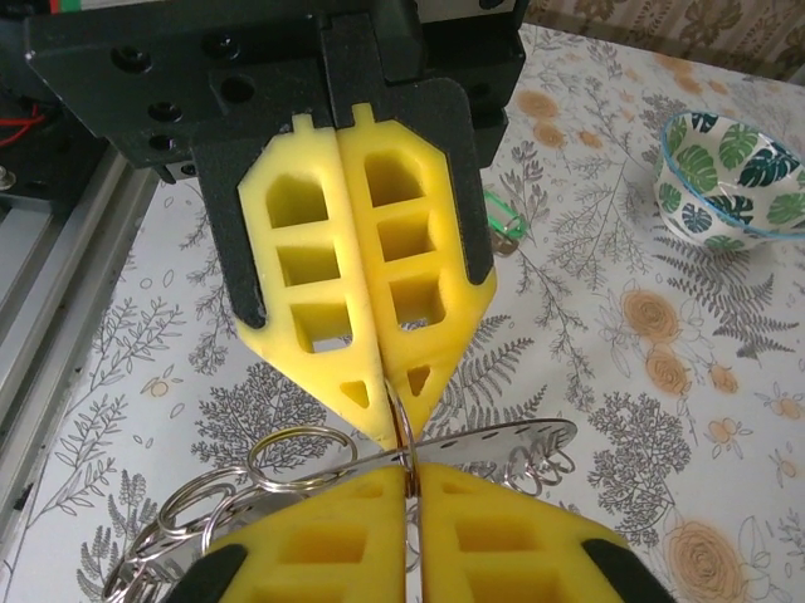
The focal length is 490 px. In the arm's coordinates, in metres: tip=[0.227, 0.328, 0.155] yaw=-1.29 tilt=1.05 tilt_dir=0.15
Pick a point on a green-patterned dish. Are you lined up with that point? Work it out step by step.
Green-patterned dish: at (731, 185)
Spot straight below the gripper: (335, 568)
Offset right in the image ≈ 0.294 m
Offset up in the image ≈ 0.267 m
Image right, in the arm's axes = (cos(yaw), sin(yaw)) = (cos(-1.29), sin(-1.29)) = (0.277, -0.961)
Image up, in the arm's axes = (-sin(yaw), cos(yaw)) = (0.961, 0.277)
Move = offset right · image right + offset up · image up = 0.294 · (0.277, -0.961) + 0.267 · (0.961, 0.277) = (0.338, -0.209) m
Goal = tip + move = (0.227, 0.328) + (0.338, -0.209) = (0.565, 0.119) m
Distance to move = √(0.338² + (-0.209)²) = 0.397 m
Lined up (within 0.02 m)? 0.397 ≥ 0.02, so no
